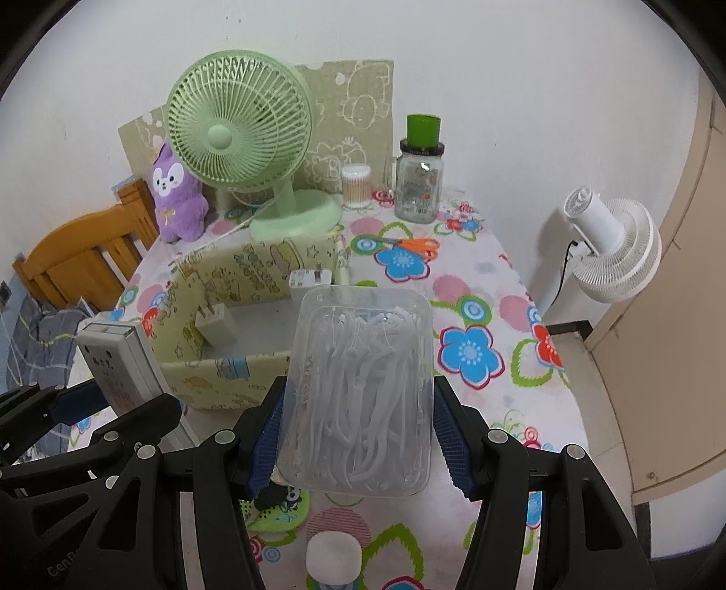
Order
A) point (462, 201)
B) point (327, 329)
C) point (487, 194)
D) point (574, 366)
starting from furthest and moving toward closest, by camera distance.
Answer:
point (574, 366), point (487, 194), point (462, 201), point (327, 329)

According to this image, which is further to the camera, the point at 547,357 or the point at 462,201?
the point at 462,201

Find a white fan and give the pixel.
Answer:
(612, 249)

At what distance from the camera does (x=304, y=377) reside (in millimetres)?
111

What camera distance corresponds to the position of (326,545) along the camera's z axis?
17.0 centimetres

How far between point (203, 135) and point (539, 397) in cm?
50.3

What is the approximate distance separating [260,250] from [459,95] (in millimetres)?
473

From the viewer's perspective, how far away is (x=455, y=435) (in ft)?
0.256

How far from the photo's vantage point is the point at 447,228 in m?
0.457

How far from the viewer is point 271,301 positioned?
34.6cm

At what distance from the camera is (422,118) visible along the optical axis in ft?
1.104

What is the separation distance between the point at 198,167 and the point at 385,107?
0.351 m

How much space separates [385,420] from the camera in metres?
0.099

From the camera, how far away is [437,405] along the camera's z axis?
0.098 meters

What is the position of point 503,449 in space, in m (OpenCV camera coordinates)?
(0.041, 0.040, 0.066)

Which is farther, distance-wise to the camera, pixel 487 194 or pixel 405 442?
pixel 487 194

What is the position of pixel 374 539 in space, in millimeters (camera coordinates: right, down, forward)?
(11, 201, 184)

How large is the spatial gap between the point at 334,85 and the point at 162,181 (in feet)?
1.227
